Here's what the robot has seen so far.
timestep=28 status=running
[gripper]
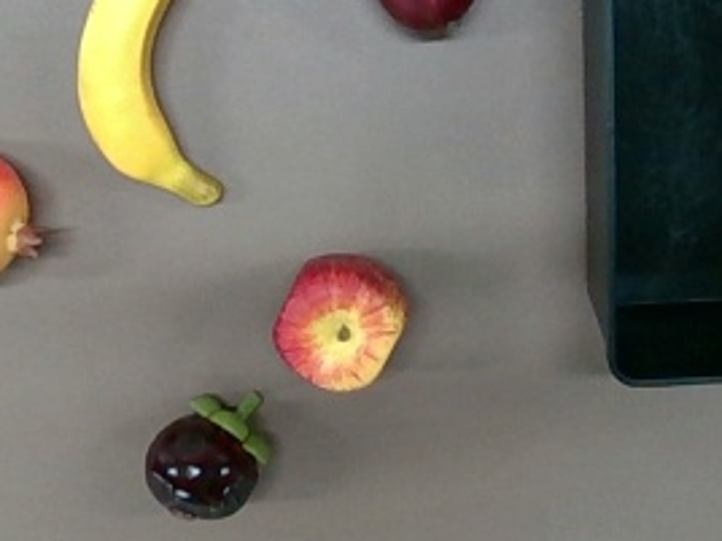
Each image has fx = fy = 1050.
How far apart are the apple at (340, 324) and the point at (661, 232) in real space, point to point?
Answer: About 7.4 inches.
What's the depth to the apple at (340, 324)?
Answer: About 20.9 inches.
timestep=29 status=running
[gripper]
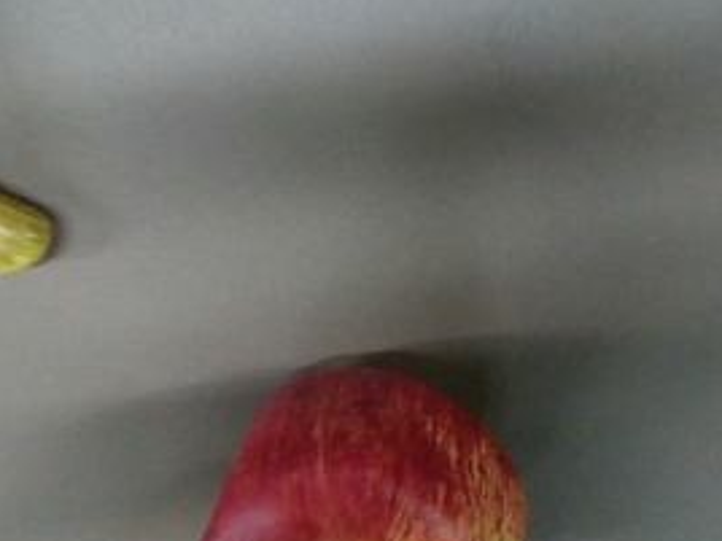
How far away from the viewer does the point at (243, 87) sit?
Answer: About 9.0 inches.
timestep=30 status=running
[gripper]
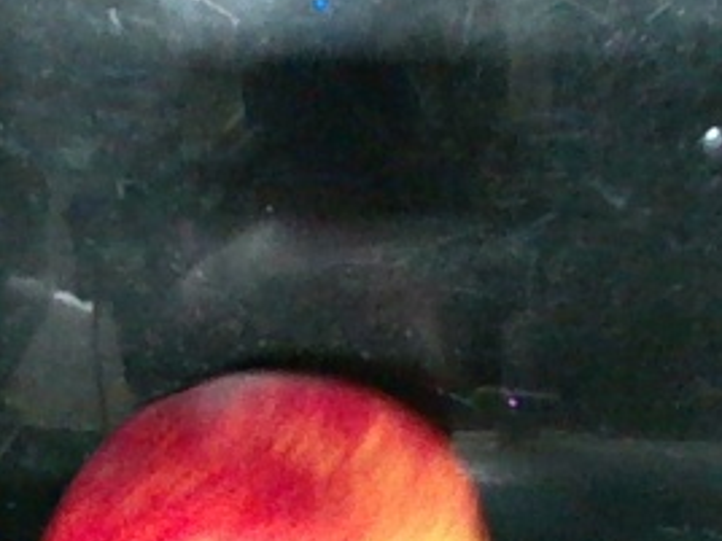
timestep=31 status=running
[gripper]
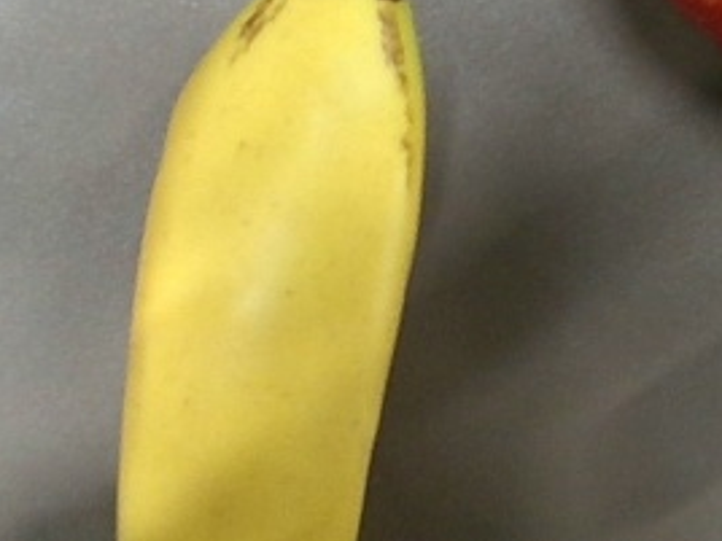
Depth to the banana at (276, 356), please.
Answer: About 5.0 inches.
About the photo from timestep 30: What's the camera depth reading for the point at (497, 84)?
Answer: About 6.8 inches.
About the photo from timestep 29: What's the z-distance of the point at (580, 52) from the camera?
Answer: About 8.7 inches.
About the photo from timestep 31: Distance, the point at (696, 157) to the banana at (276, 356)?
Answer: About 3.0 inches.
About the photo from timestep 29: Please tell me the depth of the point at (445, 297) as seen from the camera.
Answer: About 9.6 inches.
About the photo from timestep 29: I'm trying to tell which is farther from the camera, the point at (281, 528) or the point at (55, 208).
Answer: The point at (55, 208).
